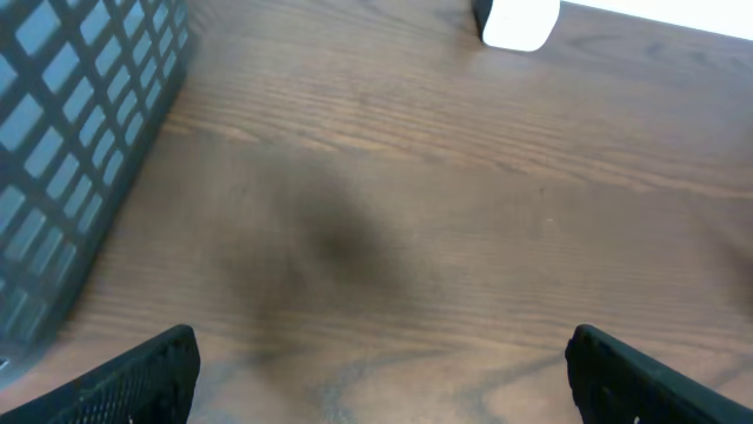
To bring the tool in line with the dark grid basket @ <95, 52>, nudge it left.
In the pointing direction, the distance still to close between the jaws and the dark grid basket @ <95, 52> is 162 mm.
For pointing at the dark grid basket @ <95, 52>, the required shift in the wrist image is up.
